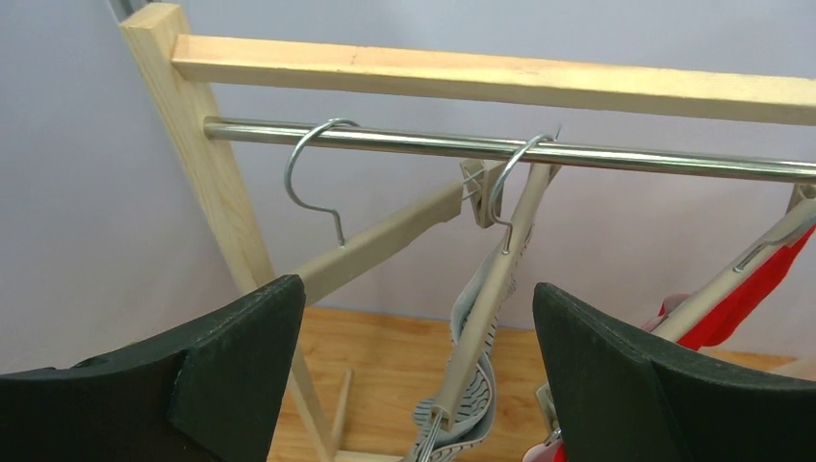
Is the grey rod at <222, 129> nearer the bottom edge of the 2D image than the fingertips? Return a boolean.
false
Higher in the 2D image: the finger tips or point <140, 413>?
the finger tips
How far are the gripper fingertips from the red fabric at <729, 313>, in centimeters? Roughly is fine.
roughly 27 centimeters
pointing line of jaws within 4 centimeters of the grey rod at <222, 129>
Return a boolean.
false
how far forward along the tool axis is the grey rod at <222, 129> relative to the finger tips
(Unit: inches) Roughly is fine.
roughly 3 inches
